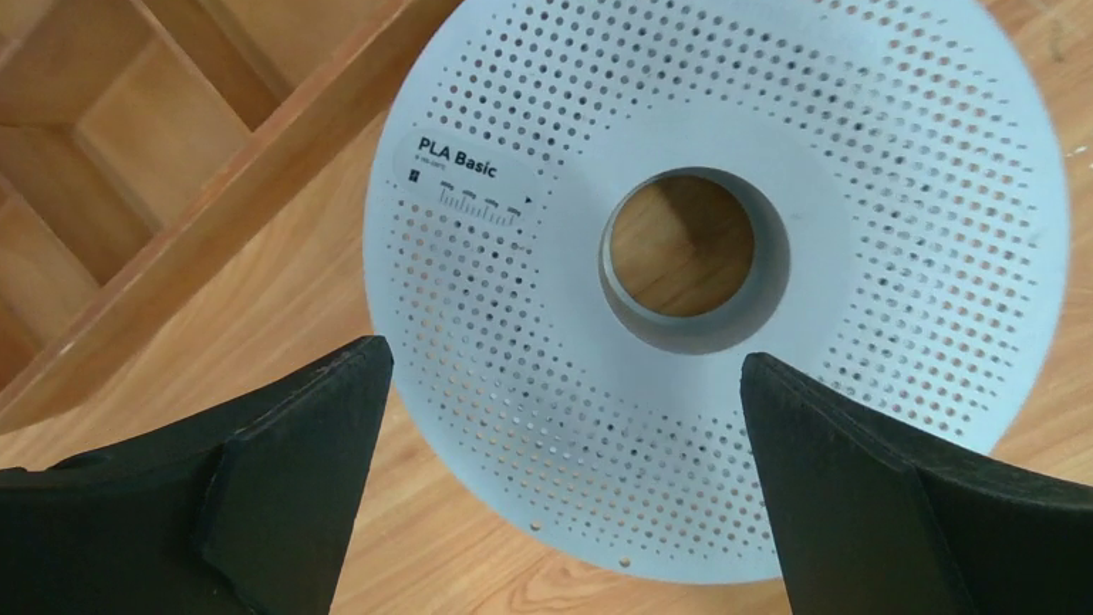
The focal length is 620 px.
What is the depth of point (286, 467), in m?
0.096
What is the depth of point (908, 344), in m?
0.173
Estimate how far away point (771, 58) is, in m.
0.166
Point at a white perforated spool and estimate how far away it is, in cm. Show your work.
Position in the image: (788, 60)
Edges: (365, 257), (1066, 257)
Size in the image = 1066 - 365 = 701 px
True size ~ 19.6 cm
Depth = focal length * true size / size in the image = 620 * 19.6 / 701 = 17.3 cm
